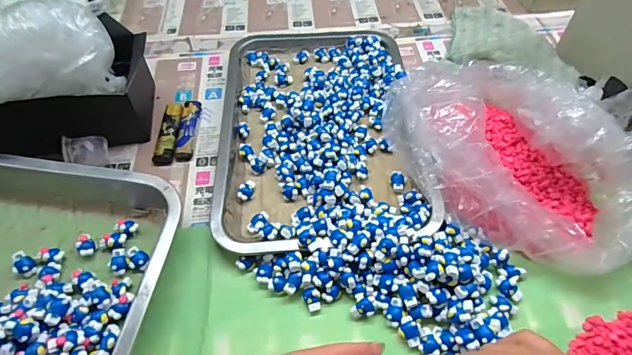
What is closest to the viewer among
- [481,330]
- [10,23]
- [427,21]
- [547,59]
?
[481,330]

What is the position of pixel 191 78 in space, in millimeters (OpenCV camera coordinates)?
(-156, -124, 501)

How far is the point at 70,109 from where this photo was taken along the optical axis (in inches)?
15.25

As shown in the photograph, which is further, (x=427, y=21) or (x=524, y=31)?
(x=427, y=21)

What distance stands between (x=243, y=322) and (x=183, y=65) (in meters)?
0.345

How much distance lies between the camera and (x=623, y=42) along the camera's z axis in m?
0.425

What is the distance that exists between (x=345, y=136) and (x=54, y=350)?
297 millimetres

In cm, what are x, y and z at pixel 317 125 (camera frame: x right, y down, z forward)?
(0.2, -5.4, 41.1)

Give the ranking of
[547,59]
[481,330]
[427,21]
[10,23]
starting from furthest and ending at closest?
[427,21] → [547,59] → [10,23] → [481,330]

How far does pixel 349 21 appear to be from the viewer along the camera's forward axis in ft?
1.857

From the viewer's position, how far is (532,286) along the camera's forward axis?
32.4 centimetres

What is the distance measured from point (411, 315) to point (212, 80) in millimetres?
361

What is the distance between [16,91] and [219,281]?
0.791 ft

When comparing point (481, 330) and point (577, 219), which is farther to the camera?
point (577, 219)

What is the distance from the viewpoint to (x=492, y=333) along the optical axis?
0.290 meters

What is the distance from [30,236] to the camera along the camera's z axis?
0.364 meters

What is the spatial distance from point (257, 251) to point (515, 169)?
0.252 meters

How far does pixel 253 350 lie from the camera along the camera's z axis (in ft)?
1.009

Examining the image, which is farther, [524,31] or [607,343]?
[524,31]

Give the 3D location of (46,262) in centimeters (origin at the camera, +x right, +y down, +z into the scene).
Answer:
(-22.5, 7.1, 33.7)

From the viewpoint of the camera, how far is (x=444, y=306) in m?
0.308

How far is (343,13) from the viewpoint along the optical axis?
582mm

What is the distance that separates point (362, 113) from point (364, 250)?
18.0 cm
